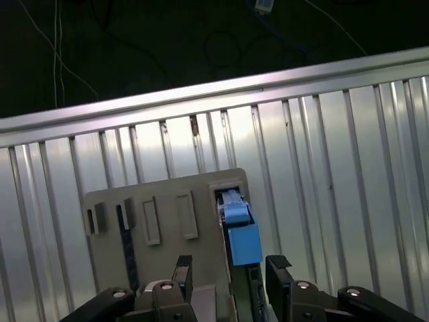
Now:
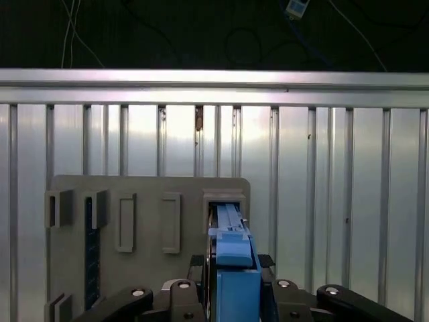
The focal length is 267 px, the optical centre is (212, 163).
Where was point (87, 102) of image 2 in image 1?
[101, 129]
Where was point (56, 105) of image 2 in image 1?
[76, 136]
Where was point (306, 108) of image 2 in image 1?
[280, 101]
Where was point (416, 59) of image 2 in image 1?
[385, 30]
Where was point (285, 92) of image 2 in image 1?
[260, 91]
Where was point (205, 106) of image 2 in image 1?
[197, 115]
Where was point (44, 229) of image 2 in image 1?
[85, 237]
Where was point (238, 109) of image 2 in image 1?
[225, 112]
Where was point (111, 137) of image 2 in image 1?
[126, 154]
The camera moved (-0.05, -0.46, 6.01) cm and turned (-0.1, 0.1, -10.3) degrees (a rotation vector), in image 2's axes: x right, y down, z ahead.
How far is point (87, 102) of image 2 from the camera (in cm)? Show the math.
In image 1: (101, 129)
Lens distortion: small
Corrected for the turn = (101, 129) rotated by (0.1, -0.1, 10.3) degrees = (108, 109)
Disparity in x = 108 - 87 = 21 px
Pixels from centre = 108 - 212 = -104 px
Depth = (focal length · move right - pixels from centre · move ahead) / disparity = (267 · (-0.05) - (-104) · 6.01) / 21 = (-13.35 - (-625.04)) / 21 = 611.69 / 21 = 29.1 cm
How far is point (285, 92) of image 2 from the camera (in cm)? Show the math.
In image 1: (260, 91)
Lens distortion: small
Corrected for the turn = (260, 91) rotated by (0.1, -0.1, 10.3) degrees = (272, 100)
Disparity in x = 272 - 285 = -13 px
Pixels from centre = 272 - 212 = 60 px
Depth = (focal length · move right - pixels from centre · move ahead) / disparity = (267 · (-0.05) - 60 · 6.01) / (-13) = (-13.35 - 360.6) / (-13) = -373.95 / (-13) = 28.8 cm
